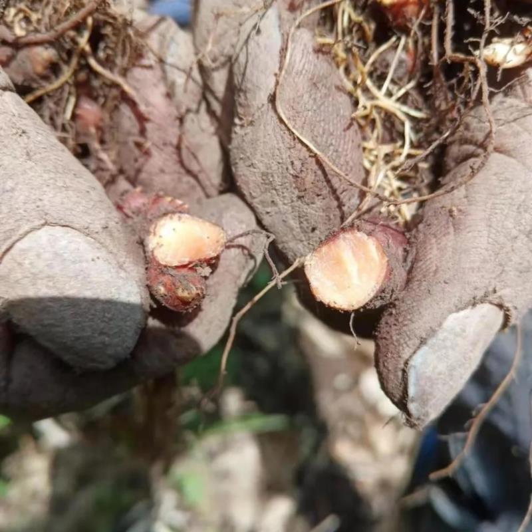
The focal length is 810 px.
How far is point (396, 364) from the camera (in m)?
0.12
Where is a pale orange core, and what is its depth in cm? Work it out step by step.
Position in the image: (185, 240)
Endpoints: (147, 240), (225, 239)
Apparent span = √((225 − 147)² + (240 − 239)²) = 78 px
Real span ≈ 1.2 cm
Distance = focal length × real span / apparent span = 810 × 1.2 / 78 = 12.5 cm
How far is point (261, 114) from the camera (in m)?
0.12
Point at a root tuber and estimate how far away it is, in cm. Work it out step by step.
Position in the image: (358, 266)
Endpoints: (311, 288), (405, 243)
Apparent span = √((405 − 311)² + (288 − 243)²) = 104 px
Real span ≈ 1.5 cm
Distance = focal length × real span / apparent span = 810 × 1.5 / 104 = 11.7 cm
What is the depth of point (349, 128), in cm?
12.2
